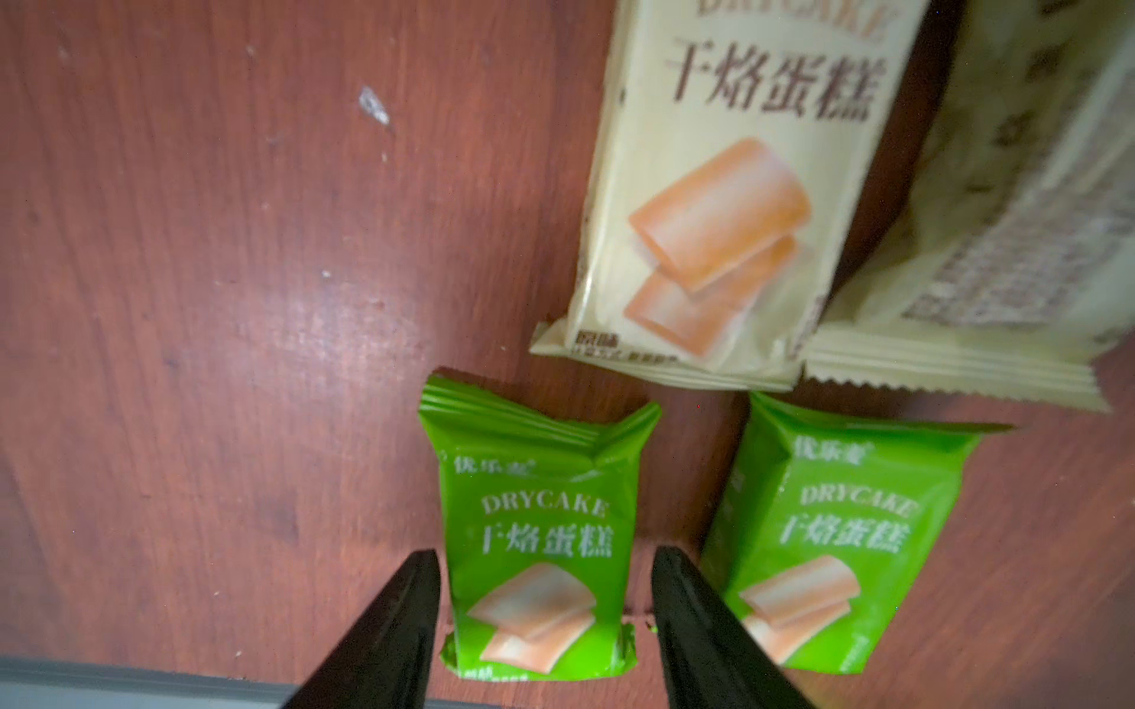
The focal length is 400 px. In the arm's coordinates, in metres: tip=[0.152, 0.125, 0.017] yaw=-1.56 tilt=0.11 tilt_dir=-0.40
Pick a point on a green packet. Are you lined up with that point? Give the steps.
Green packet: at (534, 539)
Going straight down, the gripper lands at: (555, 577)
Offset right in the image ≈ -0.005 m
Offset up in the image ≈ 0.015 m
Image right, in the arm's axes = (cos(yaw), sin(yaw)) = (cos(-1.56), sin(-1.56)) = (0.011, -1.000)
Image up, in the arm's axes = (-sin(yaw), cos(yaw)) = (1.000, 0.011)
Move = offset right × image right + offset up × image up = -0.005 × (0.011, -1.000) + 0.015 × (1.000, 0.011) = (0.015, 0.005) m
Target = tip + move = (0.152, 0.125) + (0.015, 0.005) = (0.167, 0.130) m
Distance to move = √(0.015² + 0.005²) = 0.016 m
Lined up (within 0.02 m)? 0.016 < 0.02, so yes
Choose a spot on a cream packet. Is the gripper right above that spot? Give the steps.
Cream packet: at (724, 202)
Going straight down, the gripper lands at: (555, 577)
Offset right in the image ≈ 0.025 m
Offset up in the image ≈ 0.079 m
Image right, in the arm's axes = (cos(yaw), sin(yaw)) = (cos(-1.56), sin(-1.56)) = (0.011, -1.000)
Image up, in the arm's axes = (-sin(yaw), cos(yaw)) = (1.000, 0.011)
Move = offset right × image right + offset up × image up = 0.025 × (0.011, -1.000) + 0.079 × (1.000, 0.011) = (0.079, -0.024) m
Target = tip + move = (0.152, 0.125) + (0.079, -0.024) = (0.231, 0.101) m
Distance to move = √(0.079² + (-0.024)²) = 0.083 m
Lined up (within 0.02 m)? 0.083 ≥ 0.02, so no
